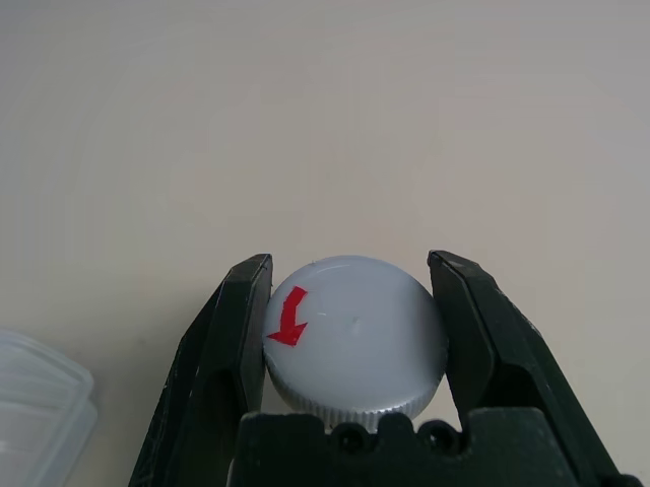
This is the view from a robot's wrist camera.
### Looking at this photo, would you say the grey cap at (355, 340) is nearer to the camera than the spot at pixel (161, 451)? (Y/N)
N

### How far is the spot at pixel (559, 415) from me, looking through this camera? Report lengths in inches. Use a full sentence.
The spot at pixel (559, 415) lies at roughly 2.6 inches from the camera.

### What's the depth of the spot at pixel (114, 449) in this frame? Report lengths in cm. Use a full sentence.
In camera coordinates, the spot at pixel (114, 449) has a depth of 14.6 centimeters.

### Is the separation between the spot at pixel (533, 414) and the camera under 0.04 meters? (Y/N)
N

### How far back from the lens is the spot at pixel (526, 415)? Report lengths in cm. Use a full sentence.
From where the picture was taken, the spot at pixel (526, 415) is about 6.3 centimeters away.

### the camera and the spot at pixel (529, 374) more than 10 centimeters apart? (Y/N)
N

